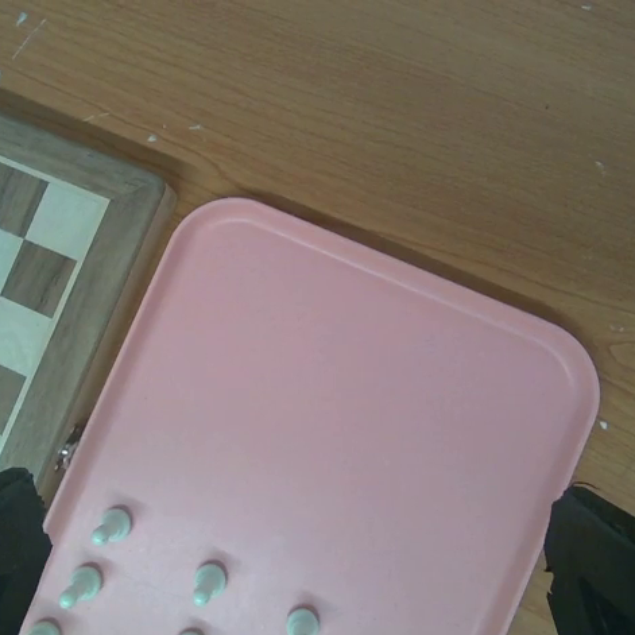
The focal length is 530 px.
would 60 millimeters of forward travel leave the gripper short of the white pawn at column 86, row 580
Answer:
yes
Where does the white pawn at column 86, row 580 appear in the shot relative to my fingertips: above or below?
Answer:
In the shot, the white pawn at column 86, row 580 is below the fingertips.
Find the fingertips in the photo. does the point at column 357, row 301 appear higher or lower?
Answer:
The point at column 357, row 301 is higher in the photo.
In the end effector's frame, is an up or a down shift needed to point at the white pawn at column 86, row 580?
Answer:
Shift down.
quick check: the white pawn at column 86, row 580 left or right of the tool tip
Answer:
Easy: left.
